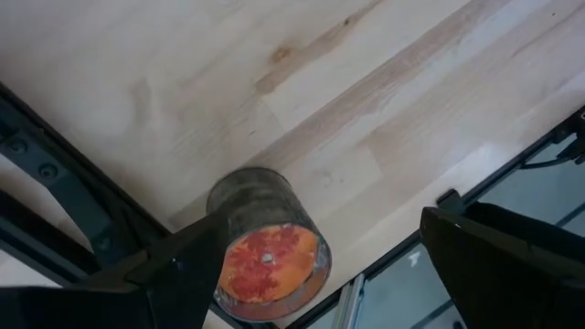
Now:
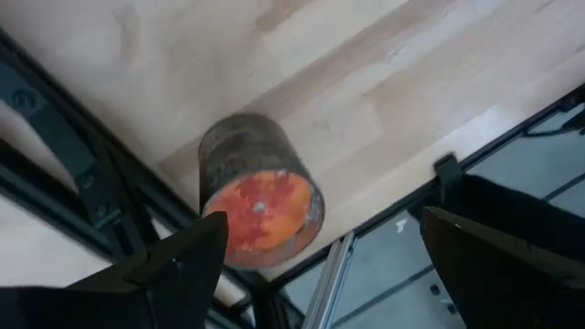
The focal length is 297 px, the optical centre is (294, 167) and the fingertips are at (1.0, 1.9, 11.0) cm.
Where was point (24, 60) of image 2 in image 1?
[50, 136]
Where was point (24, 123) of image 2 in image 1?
[46, 192]
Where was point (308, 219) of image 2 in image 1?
[316, 267]
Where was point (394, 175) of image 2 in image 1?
[398, 213]
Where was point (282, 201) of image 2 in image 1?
[289, 251]
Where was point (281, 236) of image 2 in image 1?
[290, 285]
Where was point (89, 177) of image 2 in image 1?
[104, 238]
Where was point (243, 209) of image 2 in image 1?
[251, 261]
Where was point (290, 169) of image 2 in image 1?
[294, 222]
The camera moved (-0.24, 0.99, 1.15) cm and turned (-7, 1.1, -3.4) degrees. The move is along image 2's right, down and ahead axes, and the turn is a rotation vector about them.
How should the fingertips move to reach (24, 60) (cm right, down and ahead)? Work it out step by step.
Match in image 1: (50, 136)
Lens distortion: small
With the camera's turn undone = (50, 136) rotated by (7, -1.1, 3.4) degrees = (38, 83)
Disparity in y = 83 - 60 = 23 px
Pixels from centre = 83 - 167 = -84 px
Depth = (focal length × move down - pixels from centre × move ahead) / disparity = (297 × 0.99 - (-84) × 1.15) / 23 = (294.03 - (-96.6)) / 23 = 390.63 / 23 = 17.0 cm
Right of the camera ≈ -15.7 cm
Down from the camera ≈ -6.2 cm
From the fingertips = (right, down, depth) - fingertips = (-15.7, -6.2, 17.0) - (1.0, 1.9, 11.0) = (-16.7, -8.1, 6.0) cm
Would closing now pinch that exact spot? no
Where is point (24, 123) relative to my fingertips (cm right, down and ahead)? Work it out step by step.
Match in image 1: (46, 192)
Lens distortion: small
With the camera's turn undone = (46, 192) rotated by (7, -1.1, 3.4) degrees = (36, 141)
Disparity in y = 141 - 123 = 18 px
Pixels from centre = 141 - 167 = -26 px
Depth = (focal length × move down - pixels from centre × move ahead) / disparity = (297 × 0.99 - (-26) × 1.15) / 18 = (294.03 - (-29.9)) / 18 = 323.93 / 18 = 18.0 cm
Right of the camera ≈ -16.6 cm
Down from the camera ≈ -2.7 cm
From the fingertips = (right, down, depth) - fingertips = (-16.6, -2.7, 18.0) - (1.0, 1.9, 11.0) = (-17.6, -4.6, 7.0) cm
Would closing now pinch that exact spot? no
